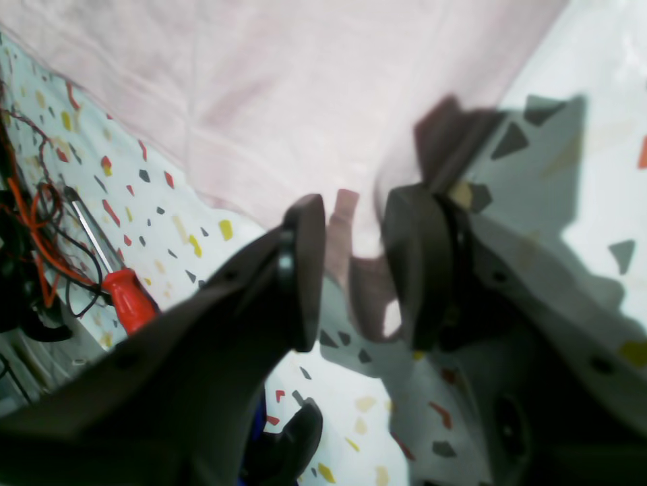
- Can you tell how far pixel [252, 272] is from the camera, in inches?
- 3 inches
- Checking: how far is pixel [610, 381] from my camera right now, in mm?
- 52 millimeters
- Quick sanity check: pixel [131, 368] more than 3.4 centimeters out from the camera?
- yes
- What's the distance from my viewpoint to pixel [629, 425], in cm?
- 5 centimeters
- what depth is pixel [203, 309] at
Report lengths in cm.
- 7 centimeters
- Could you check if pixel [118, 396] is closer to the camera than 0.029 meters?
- no
